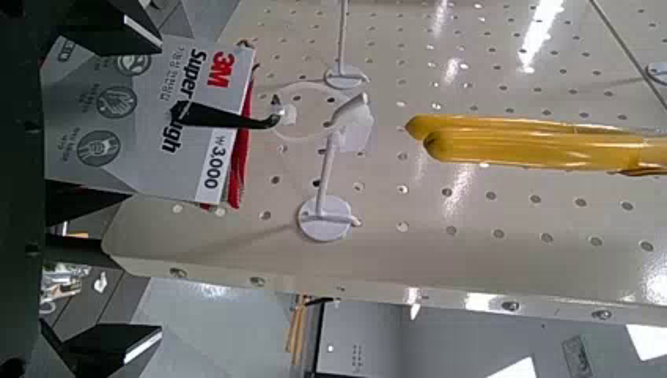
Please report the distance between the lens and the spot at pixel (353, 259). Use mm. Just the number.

199

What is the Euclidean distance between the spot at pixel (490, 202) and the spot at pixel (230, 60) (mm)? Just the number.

176

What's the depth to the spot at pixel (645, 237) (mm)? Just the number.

205

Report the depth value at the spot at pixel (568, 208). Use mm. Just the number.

218

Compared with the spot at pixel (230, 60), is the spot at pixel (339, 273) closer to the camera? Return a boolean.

False

